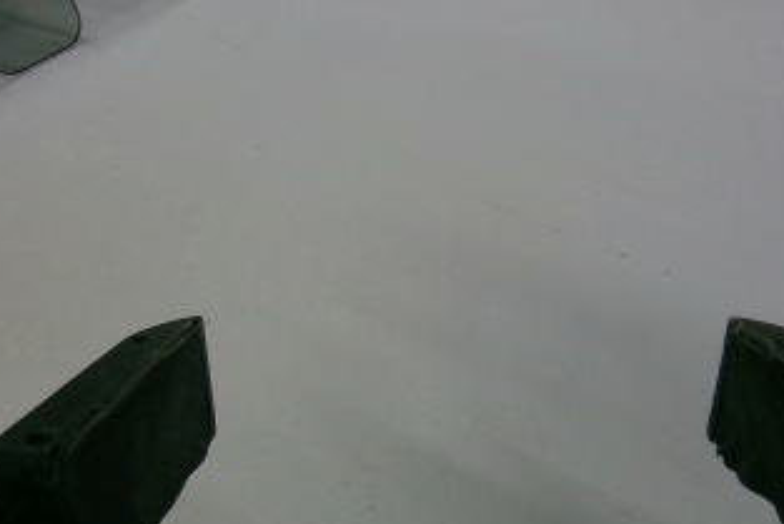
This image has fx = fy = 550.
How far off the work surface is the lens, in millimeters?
131
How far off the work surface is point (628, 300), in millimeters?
0
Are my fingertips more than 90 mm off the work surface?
nope
